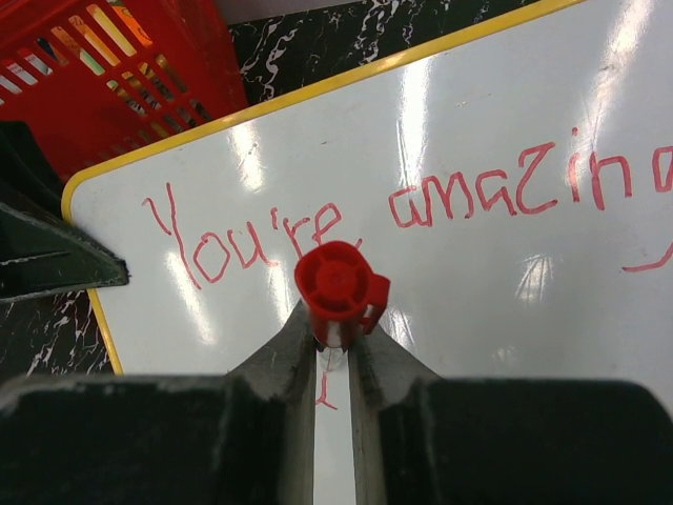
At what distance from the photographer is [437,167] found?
18.8 centimetres

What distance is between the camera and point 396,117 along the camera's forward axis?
0.623 ft

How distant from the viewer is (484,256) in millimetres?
190

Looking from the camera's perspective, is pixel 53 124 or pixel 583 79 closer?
pixel 583 79

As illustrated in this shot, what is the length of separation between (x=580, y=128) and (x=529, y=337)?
0.307 feet

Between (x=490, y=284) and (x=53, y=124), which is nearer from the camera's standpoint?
(x=490, y=284)

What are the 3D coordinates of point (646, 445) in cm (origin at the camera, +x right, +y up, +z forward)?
(2.3, -1.4, 3.1)

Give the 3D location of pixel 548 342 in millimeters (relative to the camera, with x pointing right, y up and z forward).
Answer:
(95, -39, 188)

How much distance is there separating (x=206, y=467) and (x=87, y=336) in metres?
0.494

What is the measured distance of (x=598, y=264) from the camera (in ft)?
0.581

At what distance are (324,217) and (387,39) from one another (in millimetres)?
362

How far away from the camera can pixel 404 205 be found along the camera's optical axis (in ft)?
0.642

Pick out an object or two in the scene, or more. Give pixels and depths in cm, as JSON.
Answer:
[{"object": "red-capped marker", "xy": [339, 284], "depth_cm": 7.3}]

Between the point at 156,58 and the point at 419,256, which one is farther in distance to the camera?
the point at 156,58

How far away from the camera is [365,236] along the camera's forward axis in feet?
0.667

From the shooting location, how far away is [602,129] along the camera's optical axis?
0.168 metres

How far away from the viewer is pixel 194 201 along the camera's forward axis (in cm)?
22.6
